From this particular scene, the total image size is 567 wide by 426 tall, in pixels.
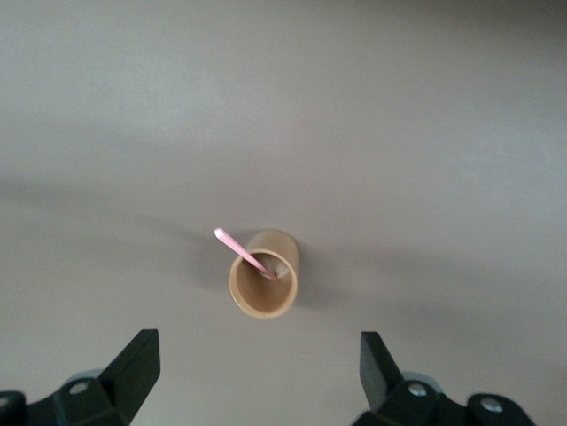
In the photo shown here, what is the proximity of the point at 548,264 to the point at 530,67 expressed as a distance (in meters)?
0.281

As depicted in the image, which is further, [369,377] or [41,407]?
[369,377]

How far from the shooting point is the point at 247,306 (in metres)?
0.410

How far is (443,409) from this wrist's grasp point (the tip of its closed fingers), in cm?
8.6

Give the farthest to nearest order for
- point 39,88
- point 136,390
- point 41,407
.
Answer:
point 39,88 > point 136,390 > point 41,407

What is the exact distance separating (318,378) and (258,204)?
0.296 metres

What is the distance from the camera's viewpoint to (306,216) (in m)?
0.508

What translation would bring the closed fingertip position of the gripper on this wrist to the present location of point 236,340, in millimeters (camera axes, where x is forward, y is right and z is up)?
(382, -67, -141)

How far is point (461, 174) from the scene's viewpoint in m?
0.486

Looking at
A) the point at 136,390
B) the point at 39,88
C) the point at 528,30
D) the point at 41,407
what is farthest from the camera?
the point at 39,88

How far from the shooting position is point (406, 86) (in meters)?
0.471

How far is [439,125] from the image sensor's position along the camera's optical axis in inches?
18.80

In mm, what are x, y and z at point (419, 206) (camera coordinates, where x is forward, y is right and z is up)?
(497, 194, 12)

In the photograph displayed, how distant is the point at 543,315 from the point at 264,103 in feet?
1.714

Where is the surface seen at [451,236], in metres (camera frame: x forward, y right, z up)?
(0.501, 0.243, -0.032)

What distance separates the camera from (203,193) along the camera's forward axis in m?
0.510

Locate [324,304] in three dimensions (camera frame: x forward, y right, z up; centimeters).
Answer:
(52.8, 6.0, -13.9)

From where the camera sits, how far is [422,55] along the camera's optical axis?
0.464 m

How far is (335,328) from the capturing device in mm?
534

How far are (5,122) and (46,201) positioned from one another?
5.05 inches

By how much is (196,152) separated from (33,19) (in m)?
0.294

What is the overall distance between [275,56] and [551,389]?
654 mm

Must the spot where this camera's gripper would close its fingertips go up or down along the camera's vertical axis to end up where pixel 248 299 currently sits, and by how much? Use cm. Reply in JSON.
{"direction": "down", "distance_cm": 4.5}

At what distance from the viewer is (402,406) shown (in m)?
0.097

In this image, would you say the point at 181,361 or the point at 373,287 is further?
the point at 181,361

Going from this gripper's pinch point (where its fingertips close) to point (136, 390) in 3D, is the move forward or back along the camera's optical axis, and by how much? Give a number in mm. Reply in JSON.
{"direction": "back", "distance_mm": 37}
